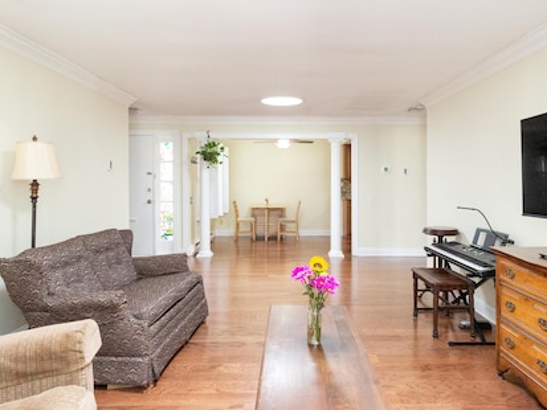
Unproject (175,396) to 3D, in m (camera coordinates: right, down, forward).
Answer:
(-0.58, 1.13, 2.42)

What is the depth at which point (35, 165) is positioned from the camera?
2650 millimetres

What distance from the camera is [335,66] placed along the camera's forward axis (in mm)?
3426

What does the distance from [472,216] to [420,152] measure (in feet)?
8.33

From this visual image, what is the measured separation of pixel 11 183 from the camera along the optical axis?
2926mm

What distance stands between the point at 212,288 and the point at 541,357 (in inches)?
132

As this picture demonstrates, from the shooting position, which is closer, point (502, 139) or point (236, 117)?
point (502, 139)

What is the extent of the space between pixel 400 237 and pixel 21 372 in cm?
562

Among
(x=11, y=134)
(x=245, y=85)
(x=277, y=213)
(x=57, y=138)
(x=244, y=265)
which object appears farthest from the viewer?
(x=277, y=213)

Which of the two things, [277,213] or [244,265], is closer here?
[244,265]

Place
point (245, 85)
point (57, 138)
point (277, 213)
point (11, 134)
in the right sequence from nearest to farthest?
point (11, 134) → point (57, 138) → point (245, 85) → point (277, 213)

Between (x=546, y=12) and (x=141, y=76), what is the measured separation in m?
3.40

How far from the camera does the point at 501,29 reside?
2.58 metres

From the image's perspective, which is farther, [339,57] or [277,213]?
[277,213]

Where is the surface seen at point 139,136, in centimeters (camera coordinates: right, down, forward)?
(-216, -112, 623)

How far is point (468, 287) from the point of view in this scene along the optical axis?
305 cm

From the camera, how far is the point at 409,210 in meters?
6.26

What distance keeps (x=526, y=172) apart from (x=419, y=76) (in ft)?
5.26

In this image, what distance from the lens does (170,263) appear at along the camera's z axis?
3581 millimetres

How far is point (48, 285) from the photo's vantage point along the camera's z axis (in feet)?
7.99

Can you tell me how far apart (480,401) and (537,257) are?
899 mm

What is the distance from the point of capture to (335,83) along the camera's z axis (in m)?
4.04

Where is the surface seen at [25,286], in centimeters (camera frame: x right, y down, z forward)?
(-148, 48, 238)
